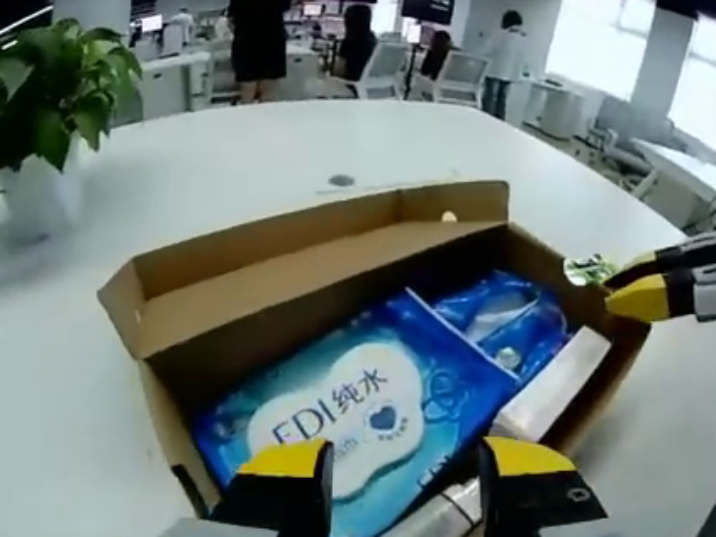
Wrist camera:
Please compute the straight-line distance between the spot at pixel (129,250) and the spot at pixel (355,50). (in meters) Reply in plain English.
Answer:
About 2.61m.
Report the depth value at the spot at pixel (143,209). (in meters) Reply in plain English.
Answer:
Somewhere near 0.44m.
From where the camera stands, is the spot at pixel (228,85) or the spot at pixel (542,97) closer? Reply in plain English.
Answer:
The spot at pixel (228,85) is closer to the camera.
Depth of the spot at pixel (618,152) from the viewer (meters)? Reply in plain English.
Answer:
Close to 2.88m.
